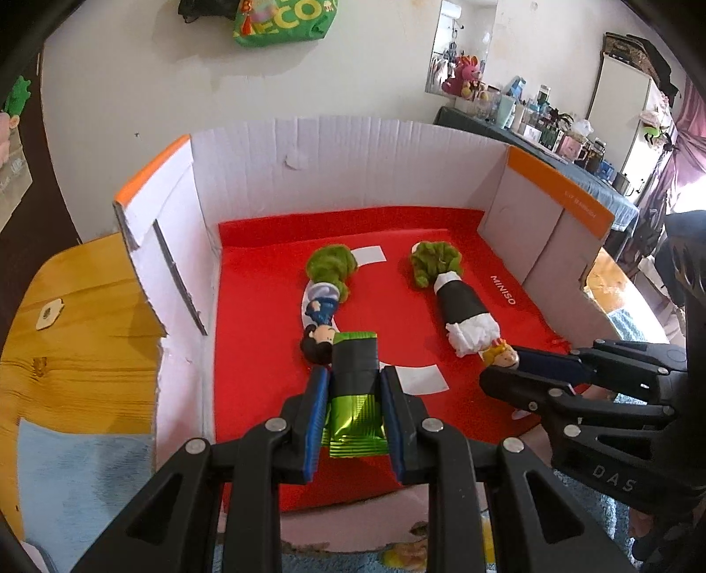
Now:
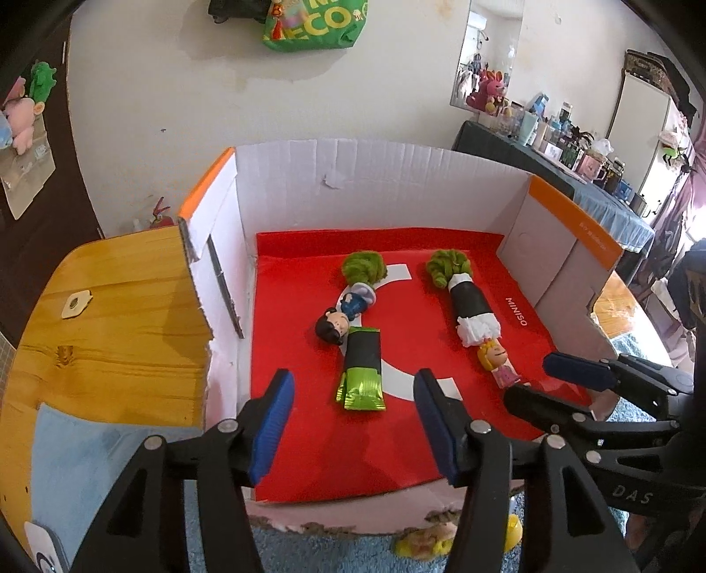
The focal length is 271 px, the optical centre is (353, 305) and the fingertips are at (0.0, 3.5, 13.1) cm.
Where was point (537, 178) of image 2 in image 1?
[516, 148]
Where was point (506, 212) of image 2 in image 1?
[485, 186]
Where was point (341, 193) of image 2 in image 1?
[305, 174]
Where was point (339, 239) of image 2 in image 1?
[308, 223]
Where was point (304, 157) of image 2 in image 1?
[263, 138]
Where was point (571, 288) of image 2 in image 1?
[560, 261]
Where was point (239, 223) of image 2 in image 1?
[198, 212]
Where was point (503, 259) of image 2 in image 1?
[485, 236]
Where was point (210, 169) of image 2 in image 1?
[159, 155]
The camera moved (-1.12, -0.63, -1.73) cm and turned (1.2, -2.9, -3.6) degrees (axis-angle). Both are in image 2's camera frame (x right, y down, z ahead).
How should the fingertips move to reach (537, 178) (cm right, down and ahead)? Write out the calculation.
Same point in image 1: (516, 148)
Lens distortion: too large to triangulate
Estimated depth ≈ 19.8 cm
Right of the camera ≈ 17.9 cm
Down from the camera ≈ -12.5 cm
Offset = (right, down, depth) − fingertips = (17.9, -12.5, 19.8) − (0.0, 3.5, 13.1) = (17.9, -16.0, 6.7) cm
Between the fingers? no
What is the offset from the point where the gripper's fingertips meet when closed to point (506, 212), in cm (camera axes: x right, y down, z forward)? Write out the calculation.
Same point in image 1: (485, 186)
Lens distortion: too large to triangulate
Estimated depth ≈ 23.8 cm
Right of the camera ≈ 15.9 cm
Down from the camera ≈ -9.7 cm
Offset = (right, down, depth) − fingertips = (15.9, -9.7, 23.8) − (0.0, 3.5, 13.1) = (15.9, -13.2, 10.7) cm
Between the fingers? no
